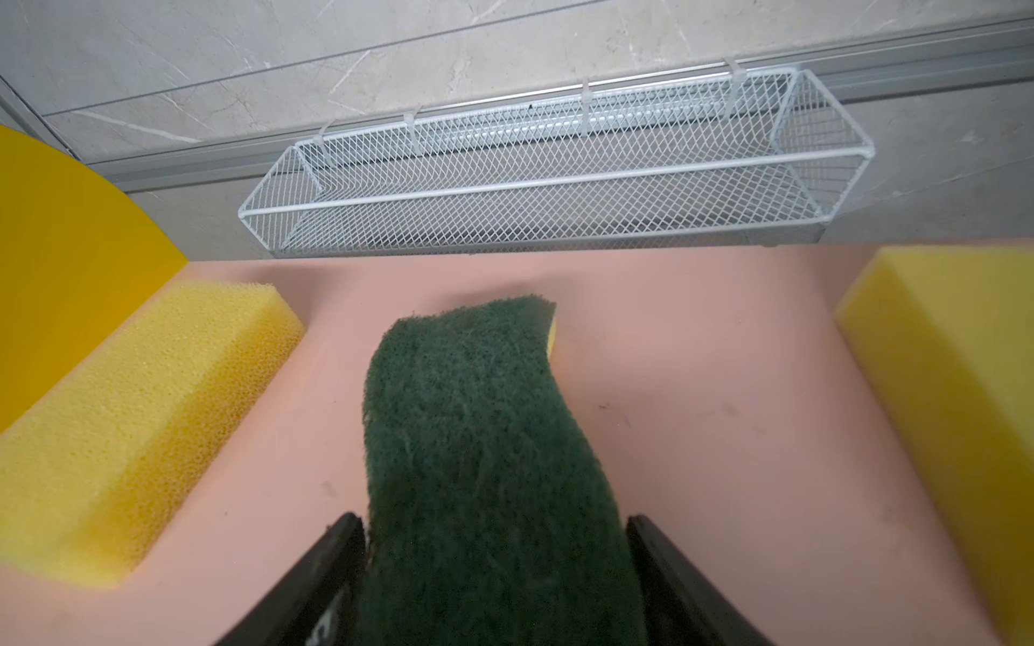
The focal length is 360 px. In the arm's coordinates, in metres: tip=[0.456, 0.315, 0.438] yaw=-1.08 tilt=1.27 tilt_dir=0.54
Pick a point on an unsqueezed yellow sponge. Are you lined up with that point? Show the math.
Unsqueezed yellow sponge: pixel (105, 454)
Where the gripper would land if it went straight down: (500, 552)
Gap right in the image ≈ -0.130 m
Gap up in the image ≈ 0.029 m
Image right, in the arm's axes = (cos(yaw), sin(yaw)) = (cos(-1.08), sin(-1.08)) = (0.471, -0.882)
Image up, in the arm's axes = (-sin(yaw), cos(yaw)) = (0.882, 0.471)
Move = gap right · image right + gap up · image up = -0.130 · (0.471, -0.882) + 0.029 · (0.882, 0.471) = (-0.036, 0.128) m
Goal = tip + move = (0.456, 0.315) + (-0.036, 0.128) = (0.420, 0.443) m
Distance to move = √((-0.036)² + 0.128²) = 0.133 m
Lined up (within 0.02 m)? 0.133 ≥ 0.02, so no
